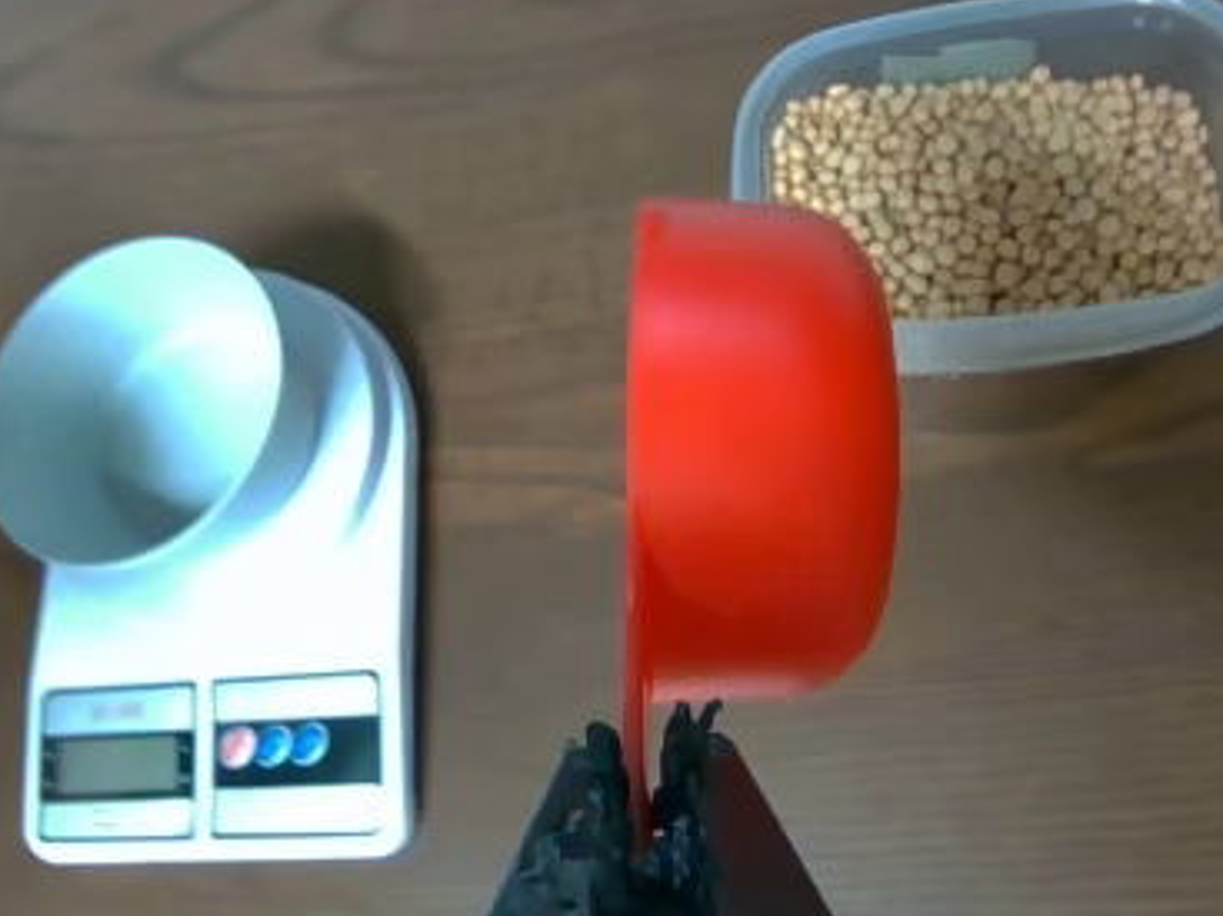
Q1. Which one is closer to the lens, the scoop seen at <764, 401> or the scale seen at <221, 644>, in this image?
A1. scoop

Q2. Would the scale seen at <221, 644> go between two walls 6 cm apart? Write 1 for yes and 0 for no.
A2. 0

Q3. What's the overall length of the scale seen at <221, 644>? Answer in cm. Leave out the unit.
A3. 21.9

